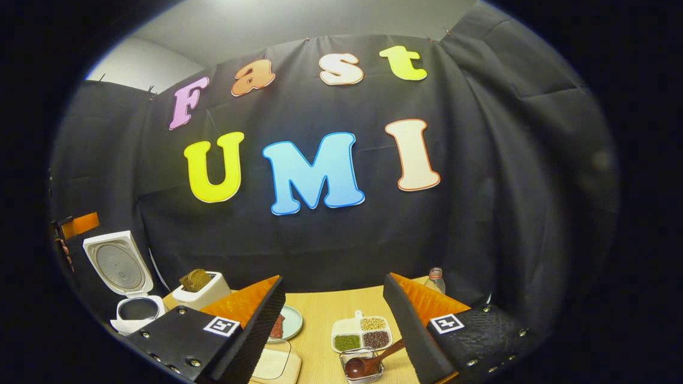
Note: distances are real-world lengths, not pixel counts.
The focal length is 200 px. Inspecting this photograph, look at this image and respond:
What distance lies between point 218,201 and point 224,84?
0.635 m

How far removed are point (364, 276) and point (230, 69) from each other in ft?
4.097

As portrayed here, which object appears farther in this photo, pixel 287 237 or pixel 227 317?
pixel 287 237

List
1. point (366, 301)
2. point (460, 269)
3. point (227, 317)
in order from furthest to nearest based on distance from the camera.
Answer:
point (460, 269), point (366, 301), point (227, 317)

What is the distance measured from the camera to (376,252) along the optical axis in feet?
2.184

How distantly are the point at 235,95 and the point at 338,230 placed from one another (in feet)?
2.590

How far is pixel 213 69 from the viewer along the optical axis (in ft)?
2.123

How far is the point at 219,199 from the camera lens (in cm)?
64.7

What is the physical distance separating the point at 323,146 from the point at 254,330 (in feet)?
2.185

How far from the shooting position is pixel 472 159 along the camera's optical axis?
624 mm

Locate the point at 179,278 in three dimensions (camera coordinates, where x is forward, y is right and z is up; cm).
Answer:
(61.5, -81.1, -49.0)

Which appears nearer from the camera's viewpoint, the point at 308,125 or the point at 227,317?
the point at 227,317

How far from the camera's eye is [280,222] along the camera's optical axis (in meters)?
0.663

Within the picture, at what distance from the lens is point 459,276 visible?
1.989 feet

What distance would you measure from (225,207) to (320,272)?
462 millimetres

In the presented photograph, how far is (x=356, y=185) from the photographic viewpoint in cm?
67.2

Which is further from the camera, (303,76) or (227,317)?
(303,76)

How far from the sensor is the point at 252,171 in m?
0.661

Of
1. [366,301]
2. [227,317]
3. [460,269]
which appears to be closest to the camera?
[227,317]

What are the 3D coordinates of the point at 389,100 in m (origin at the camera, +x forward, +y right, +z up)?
(0.688, 0.197, 0.421)

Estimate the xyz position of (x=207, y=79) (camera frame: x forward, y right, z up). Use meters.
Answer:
(0.643, -0.678, 0.671)

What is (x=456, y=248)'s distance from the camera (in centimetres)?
62.9

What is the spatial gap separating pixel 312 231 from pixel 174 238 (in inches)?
27.10
